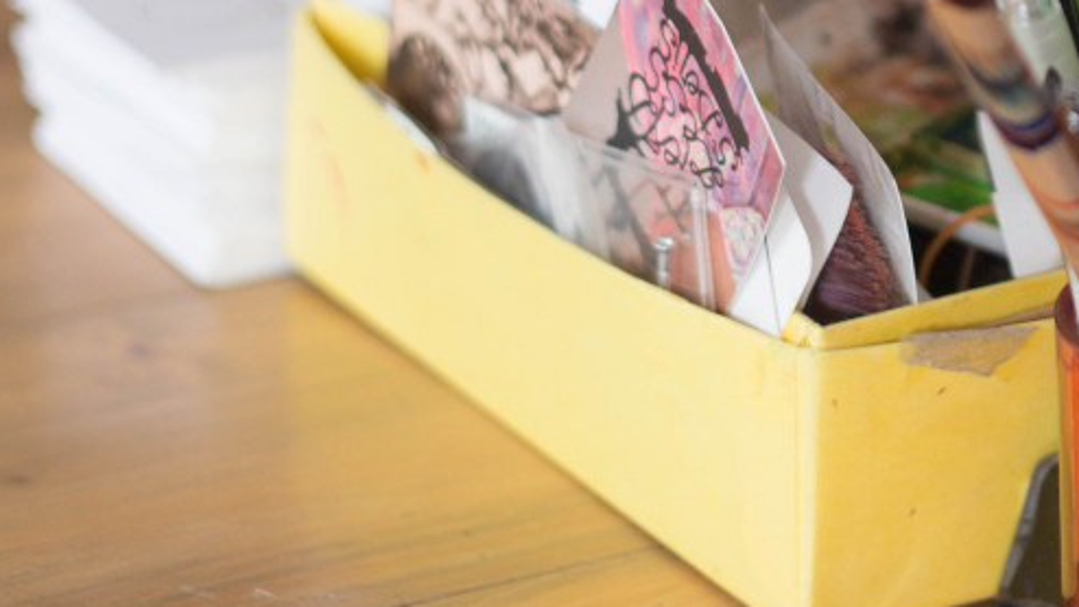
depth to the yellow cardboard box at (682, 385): 0.945 metres
